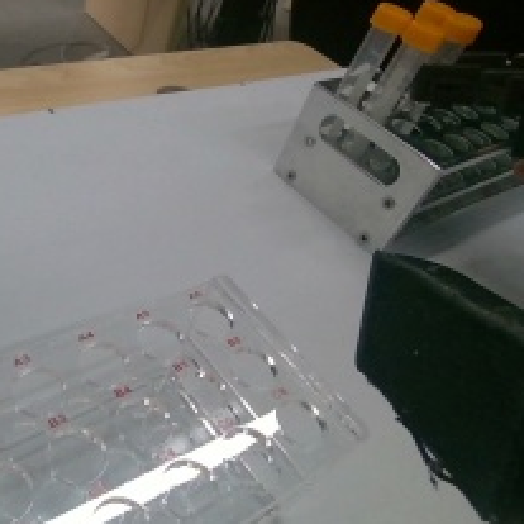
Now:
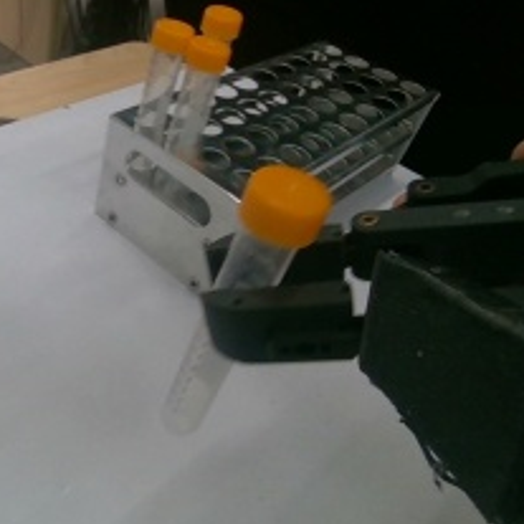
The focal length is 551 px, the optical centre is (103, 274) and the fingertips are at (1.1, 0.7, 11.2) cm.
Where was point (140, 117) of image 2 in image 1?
[340, 88]
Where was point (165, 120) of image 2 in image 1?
[363, 94]
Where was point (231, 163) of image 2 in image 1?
[422, 134]
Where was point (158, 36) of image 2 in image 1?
[380, 17]
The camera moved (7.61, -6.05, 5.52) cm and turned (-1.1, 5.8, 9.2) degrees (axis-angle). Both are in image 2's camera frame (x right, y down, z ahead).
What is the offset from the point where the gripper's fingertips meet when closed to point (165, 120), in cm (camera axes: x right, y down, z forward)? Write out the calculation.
Same point in image 1: (363, 94)
Lens distortion: small
Corrected for the turn = (363, 94) rotated by (1.1, -5.8, -9.2) degrees = (268, 56)
Parallax in x = 268 - 165 = 103 px
Pixels from centre = 268 - 103 = 165 px
Depth = (focal length * move right - pixels from centre * move ahead) / parallax = (551 * 7.61 - 165 * 5.52) / 103 = (4193.11 - 910.8) / 103 = 3282.31 / 103 = 31.9 cm
Right of the camera = (x - centre x) * depth / focal length = (165 - 103) * 31.9 / 551 = 3.6 cm
Down from the camera = (y - centre y) * depth / focal length = (120 - 274) * 31.9 / 551 = -8.9 cm
From the fingertips = (right, down, depth) - fingertips = (3.6, -8.9, 31.9) - (1.1, 0.7, 11.2) = (2.5, -9.6, 20.7) cm
Would closing now pinch that exact spot? no
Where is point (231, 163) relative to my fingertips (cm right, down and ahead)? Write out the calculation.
Same point in image 1: (422, 134)
Lens distortion: small
Corrected for the turn = (422, 134) rotated by (1.1, -5.8, -9.2) degrees = (328, 87)
Parallax in x = 328 - 231 = 97 px
Pixels from centre = 328 - 103 = 225 px
Depth = (focal length * move right - pixels from centre * move ahead) / parallax = (551 * 7.61 - 225 * 5.52) / 97 = (4193.11 - 1242) / 97 = 2951.11 / 97 = 30.4 cm
Right of the camera = (x - centre x) * depth / focal length = (231 - 103) * 30.4 / 551 = 7.1 cm
Down from the camera = (y - centre y) * depth / focal length = (163 - 274) * 30.4 / 551 = -6.1 cm
From the fingertips = (right, down, depth) - fingertips = (7.1, -6.1, 30.4) - (1.1, 0.7, 11.2) = (6.0, -6.8, 19.2) cm
Would closing now pinch that exact spot? no
